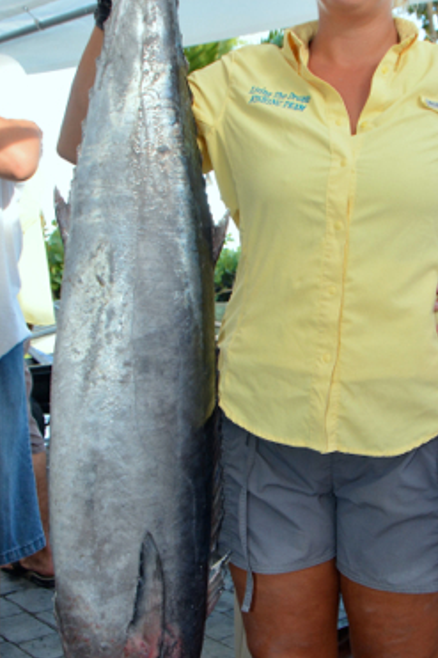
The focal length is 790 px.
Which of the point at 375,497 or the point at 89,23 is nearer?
the point at 375,497

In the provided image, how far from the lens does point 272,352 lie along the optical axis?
5.05ft

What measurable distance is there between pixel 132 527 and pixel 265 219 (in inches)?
24.4

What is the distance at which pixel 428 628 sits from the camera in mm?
1543

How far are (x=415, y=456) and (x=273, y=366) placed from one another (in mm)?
330

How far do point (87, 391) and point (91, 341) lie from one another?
9 centimetres

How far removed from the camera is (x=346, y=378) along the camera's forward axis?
1.49m

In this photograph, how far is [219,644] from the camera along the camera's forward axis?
3.18 metres

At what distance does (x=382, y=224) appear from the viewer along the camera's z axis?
4.80ft

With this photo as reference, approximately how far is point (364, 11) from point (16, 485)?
172cm

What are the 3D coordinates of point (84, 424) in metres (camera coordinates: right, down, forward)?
(-0.24, 0.17, 1.44)

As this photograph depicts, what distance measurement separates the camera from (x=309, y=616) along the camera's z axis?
157 centimetres

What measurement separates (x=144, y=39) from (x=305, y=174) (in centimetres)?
43

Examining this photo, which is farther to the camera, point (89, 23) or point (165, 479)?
point (89, 23)

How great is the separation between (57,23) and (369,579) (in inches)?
159

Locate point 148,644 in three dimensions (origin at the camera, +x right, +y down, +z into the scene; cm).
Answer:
(-13, 57, 149)

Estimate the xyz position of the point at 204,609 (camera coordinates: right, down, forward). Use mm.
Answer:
(-26, 550, 1598)

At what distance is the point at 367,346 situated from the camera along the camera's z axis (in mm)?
1490

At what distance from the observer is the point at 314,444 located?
1499mm

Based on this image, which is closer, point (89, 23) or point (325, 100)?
point (325, 100)

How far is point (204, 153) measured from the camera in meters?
1.72
